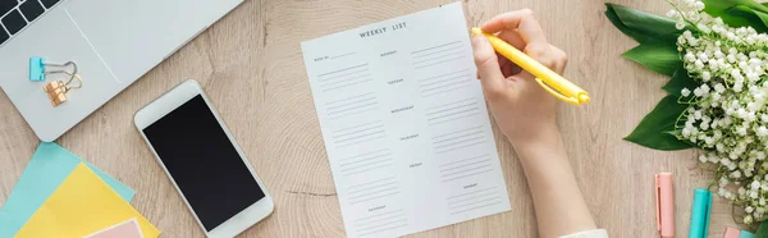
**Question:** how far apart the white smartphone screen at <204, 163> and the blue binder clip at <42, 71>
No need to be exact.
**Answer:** 16 cm

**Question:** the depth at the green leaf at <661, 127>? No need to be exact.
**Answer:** 94 cm

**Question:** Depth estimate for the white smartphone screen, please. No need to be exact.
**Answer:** 93 cm

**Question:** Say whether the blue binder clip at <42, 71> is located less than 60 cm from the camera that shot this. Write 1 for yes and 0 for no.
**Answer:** 0

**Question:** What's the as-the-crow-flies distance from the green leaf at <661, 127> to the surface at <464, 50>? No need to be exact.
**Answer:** 19 cm

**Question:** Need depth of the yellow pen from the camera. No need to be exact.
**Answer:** 86 cm

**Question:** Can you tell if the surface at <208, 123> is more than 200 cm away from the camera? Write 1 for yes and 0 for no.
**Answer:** 0

